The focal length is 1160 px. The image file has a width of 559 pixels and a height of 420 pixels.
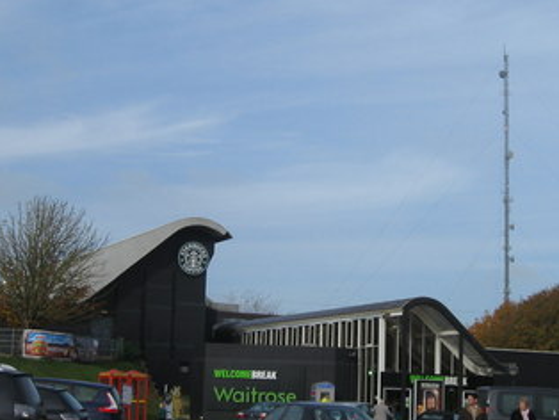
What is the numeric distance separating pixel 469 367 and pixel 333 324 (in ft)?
27.5

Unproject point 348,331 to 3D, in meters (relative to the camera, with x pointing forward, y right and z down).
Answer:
(60.67, 3.58, 6.36)

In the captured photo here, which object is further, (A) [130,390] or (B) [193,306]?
(B) [193,306]

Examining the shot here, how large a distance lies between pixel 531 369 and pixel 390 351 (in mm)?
7075

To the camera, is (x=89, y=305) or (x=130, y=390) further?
(x=89, y=305)

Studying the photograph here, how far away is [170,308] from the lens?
70212mm

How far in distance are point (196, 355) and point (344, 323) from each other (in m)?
11.5

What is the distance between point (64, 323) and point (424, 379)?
2269 centimetres

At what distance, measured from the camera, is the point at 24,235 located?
65.6 metres

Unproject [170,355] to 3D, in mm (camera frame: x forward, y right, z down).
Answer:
(70126, -6559, 8699)

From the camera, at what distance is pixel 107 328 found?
68.1 m

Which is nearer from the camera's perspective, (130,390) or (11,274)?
(130,390)

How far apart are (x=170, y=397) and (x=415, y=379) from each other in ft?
37.6

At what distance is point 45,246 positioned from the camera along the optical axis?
65.9 meters

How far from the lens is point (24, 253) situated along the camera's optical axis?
66098 mm

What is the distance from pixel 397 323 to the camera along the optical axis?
185 feet

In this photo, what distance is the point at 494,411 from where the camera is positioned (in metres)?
25.9

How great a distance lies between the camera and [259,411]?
1405 inches

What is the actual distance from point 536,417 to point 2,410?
12259mm

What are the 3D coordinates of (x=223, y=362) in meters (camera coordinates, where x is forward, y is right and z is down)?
(55.45, -2.66, 7.23)

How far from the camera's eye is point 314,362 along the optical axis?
5603 centimetres
